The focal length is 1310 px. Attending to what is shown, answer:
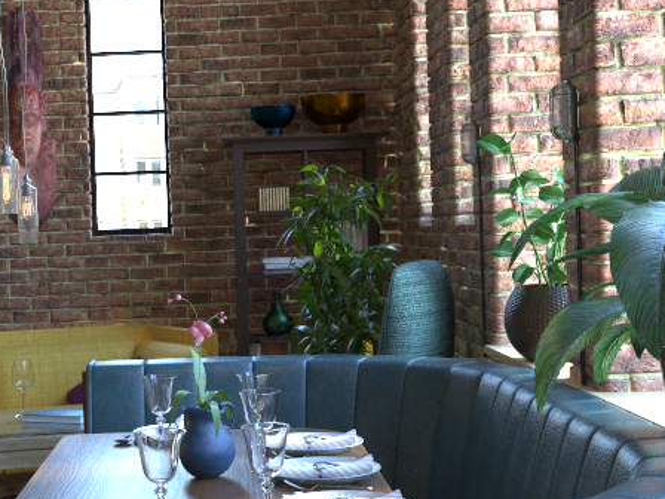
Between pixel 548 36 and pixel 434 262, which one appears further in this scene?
pixel 434 262

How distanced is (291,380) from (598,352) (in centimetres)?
153

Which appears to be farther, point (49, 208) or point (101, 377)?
point (49, 208)

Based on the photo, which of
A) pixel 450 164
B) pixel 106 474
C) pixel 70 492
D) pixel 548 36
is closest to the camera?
pixel 70 492

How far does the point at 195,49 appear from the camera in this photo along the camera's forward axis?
660 cm

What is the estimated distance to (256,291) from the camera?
6649mm

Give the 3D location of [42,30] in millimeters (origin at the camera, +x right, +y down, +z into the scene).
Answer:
(-1477, -1117, 6536)

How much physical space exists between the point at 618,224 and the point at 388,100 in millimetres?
4358

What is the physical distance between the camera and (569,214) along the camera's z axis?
3.42m

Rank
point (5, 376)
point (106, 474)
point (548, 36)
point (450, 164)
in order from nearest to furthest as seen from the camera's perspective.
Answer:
point (106, 474)
point (548, 36)
point (450, 164)
point (5, 376)

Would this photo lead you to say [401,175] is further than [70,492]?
Yes

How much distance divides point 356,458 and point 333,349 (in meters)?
2.22

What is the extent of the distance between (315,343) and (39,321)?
6.10 ft

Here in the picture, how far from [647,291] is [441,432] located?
1590mm

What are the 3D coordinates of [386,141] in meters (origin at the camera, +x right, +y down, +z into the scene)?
(0.27, -0.55, 6.70)

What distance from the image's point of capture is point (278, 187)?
20.8ft

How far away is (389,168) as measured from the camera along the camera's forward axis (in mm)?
6705

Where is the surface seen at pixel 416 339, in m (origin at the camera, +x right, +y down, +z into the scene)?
(0.27, 0.30, 4.40)

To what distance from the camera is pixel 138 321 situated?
6.60 m

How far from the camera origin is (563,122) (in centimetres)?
329

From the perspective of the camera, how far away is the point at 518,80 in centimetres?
438

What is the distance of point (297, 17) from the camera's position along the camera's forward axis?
262 inches

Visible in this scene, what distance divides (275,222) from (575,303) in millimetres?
4177
